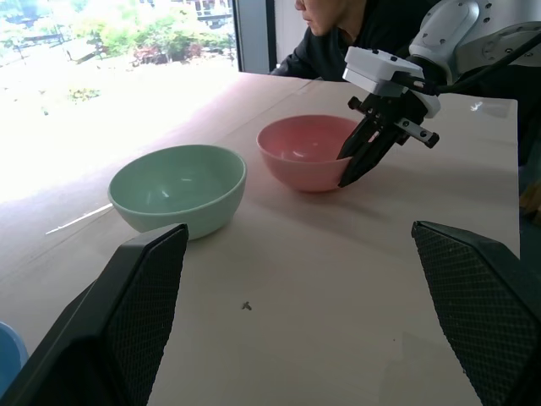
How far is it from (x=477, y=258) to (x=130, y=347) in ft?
0.245

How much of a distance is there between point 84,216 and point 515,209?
0.470m

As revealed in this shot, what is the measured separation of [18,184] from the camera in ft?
1.515

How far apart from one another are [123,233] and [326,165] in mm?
223

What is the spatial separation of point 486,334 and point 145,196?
0.341 m

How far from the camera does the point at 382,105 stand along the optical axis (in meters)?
0.315

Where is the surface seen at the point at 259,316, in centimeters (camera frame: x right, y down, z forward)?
(-0.9, 8.4, 24.9)

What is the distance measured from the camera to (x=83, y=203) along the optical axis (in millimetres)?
406

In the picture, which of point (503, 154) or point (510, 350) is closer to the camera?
point (510, 350)

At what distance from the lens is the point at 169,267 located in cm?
8.5

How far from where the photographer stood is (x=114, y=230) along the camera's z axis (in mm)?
356

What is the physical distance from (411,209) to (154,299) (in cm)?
32.3

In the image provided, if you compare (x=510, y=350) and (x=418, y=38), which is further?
(x=418, y=38)

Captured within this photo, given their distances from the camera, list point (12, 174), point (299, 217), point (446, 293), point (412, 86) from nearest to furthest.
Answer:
1. point (446, 293)
2. point (412, 86)
3. point (299, 217)
4. point (12, 174)

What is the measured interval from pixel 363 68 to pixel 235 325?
0.742ft

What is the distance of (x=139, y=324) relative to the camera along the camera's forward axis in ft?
0.223

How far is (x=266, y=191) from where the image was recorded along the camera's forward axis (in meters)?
0.387

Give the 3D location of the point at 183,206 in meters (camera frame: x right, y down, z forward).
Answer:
(-0.097, 0.002, 0.371)

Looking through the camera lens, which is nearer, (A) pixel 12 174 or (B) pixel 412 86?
(B) pixel 412 86

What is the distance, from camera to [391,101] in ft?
1.017

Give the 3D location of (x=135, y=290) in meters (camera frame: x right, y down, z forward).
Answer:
(-0.027, 0.017, 0.067)

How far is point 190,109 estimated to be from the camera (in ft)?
2.170

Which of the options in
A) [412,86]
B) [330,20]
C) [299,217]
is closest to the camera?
[412,86]
